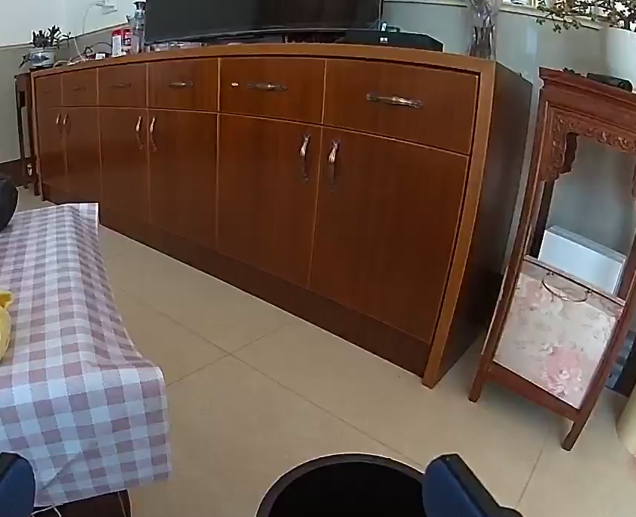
> How far from the camera would you say the surface at column 371, row 70 is? [centimetres] Answer in JSON.
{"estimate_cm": 101.1}
> Estimate the real-world distance between the surface at column 32, row 180 and the surface at column 141, row 450. [centimetres] Answer in JSON.
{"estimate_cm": 267.0}
> between the surface at column 141, row 450 and the surface at column 230, row 486 which is further from camera
Answer in JSON.
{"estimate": "surface at column 230, row 486"}
